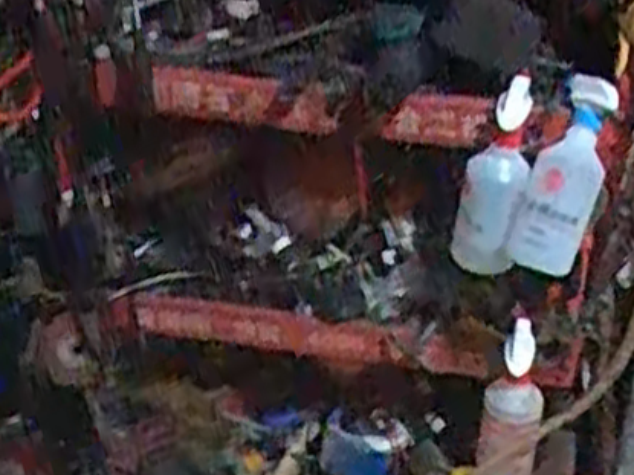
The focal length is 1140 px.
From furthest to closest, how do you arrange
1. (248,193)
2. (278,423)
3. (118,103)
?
(278,423), (248,193), (118,103)

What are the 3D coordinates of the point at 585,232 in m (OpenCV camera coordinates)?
(0.320, -0.005, 1.367)

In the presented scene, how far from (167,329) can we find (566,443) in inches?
22.49

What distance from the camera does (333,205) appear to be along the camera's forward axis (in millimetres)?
1557

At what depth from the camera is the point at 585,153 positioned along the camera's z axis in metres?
1.323

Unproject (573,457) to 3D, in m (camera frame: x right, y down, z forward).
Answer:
(0.344, 0.295, 1.532)

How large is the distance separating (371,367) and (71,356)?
42.7cm

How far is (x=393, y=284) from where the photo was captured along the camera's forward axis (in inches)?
63.27

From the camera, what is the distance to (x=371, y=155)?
1.479m

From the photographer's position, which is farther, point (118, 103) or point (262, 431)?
point (262, 431)

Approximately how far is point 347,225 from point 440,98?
0.235 meters

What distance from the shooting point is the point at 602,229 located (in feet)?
4.529

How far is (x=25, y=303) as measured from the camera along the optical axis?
5.075 ft

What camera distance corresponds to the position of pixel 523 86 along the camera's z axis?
4.330ft

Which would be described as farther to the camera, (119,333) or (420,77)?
(119,333)

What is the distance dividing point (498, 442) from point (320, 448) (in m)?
0.325

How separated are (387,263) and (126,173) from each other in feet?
1.283

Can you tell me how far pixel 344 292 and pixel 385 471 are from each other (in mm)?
292

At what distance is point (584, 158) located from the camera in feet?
4.350

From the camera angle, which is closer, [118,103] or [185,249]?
[118,103]

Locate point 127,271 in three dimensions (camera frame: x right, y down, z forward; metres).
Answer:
(-0.263, 0.047, 1.569)

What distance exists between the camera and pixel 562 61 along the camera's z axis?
1.317 m

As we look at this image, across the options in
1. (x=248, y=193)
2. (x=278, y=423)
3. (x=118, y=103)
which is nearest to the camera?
(x=118, y=103)
